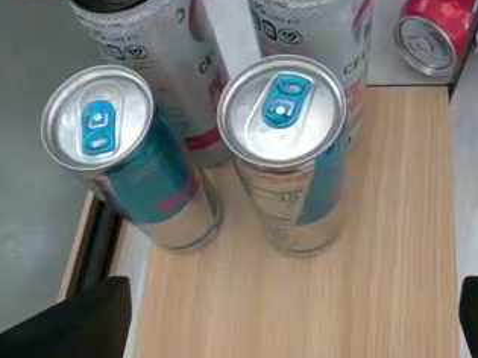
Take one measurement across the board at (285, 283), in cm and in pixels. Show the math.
Real span ≈ 19.1 cm
Edges: (144, 283), (455, 283)
Span in pixels = 455 - 144 = 311 px
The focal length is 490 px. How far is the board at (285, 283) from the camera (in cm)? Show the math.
Depth = focal length * real span / span in pixels = 490 * 19.1 / 311 = 30.1 cm
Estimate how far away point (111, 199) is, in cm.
23.0
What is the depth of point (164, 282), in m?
0.316
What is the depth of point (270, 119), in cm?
19.2
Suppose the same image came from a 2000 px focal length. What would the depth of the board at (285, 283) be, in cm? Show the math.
Depth = focal length * real span / span in pixels = 2000 * 19.1 / 311 = 122.8 cm
